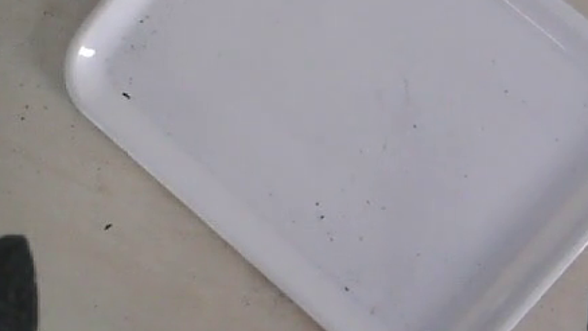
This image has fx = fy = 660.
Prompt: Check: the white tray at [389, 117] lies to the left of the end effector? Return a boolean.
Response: false

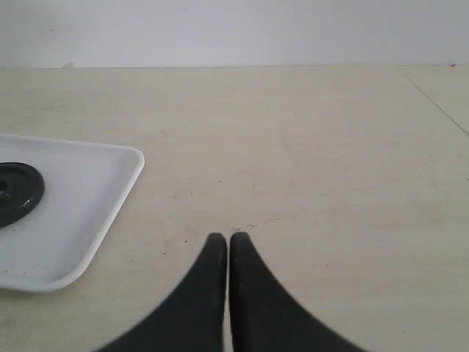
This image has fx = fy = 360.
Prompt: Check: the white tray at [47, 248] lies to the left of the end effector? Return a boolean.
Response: true

